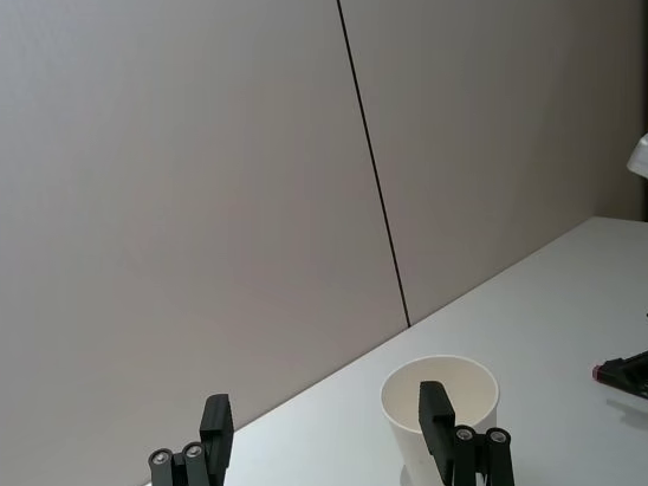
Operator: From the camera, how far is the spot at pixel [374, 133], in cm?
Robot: 56.0 cm
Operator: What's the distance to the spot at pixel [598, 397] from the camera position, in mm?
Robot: 458 mm
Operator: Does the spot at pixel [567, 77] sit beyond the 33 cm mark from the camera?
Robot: Yes
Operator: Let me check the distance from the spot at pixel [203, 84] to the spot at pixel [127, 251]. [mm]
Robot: 176 mm
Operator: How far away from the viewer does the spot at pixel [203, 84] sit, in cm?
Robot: 44.4 cm
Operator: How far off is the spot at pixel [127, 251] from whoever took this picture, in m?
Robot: 0.436 m
